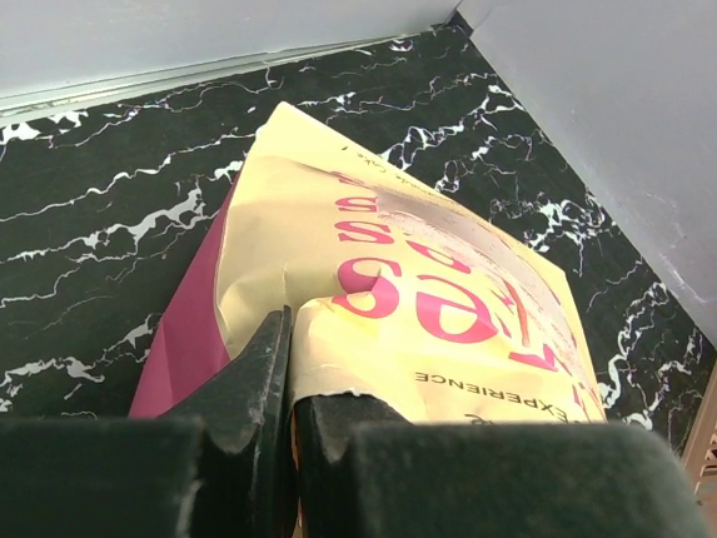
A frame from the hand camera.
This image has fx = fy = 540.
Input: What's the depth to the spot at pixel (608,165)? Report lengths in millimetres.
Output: 641 mm.
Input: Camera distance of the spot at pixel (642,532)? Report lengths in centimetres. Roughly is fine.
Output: About 3 cm.
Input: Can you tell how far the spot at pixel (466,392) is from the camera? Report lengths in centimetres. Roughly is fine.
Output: Somewhere near 13 cm.
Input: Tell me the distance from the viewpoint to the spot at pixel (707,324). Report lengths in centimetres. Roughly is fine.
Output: The camera is 63 cm from the spot at pixel (707,324).
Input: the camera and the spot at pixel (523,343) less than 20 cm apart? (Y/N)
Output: Y
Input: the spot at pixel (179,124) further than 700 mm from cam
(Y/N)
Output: N
